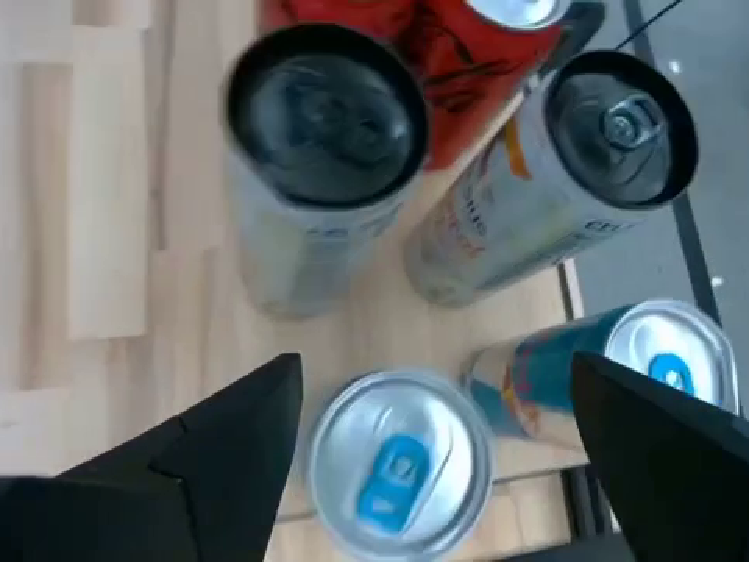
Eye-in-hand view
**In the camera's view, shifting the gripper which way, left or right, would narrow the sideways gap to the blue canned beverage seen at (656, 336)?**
Right.

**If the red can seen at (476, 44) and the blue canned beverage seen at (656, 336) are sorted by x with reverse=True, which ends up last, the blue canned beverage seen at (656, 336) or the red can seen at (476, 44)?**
The red can.

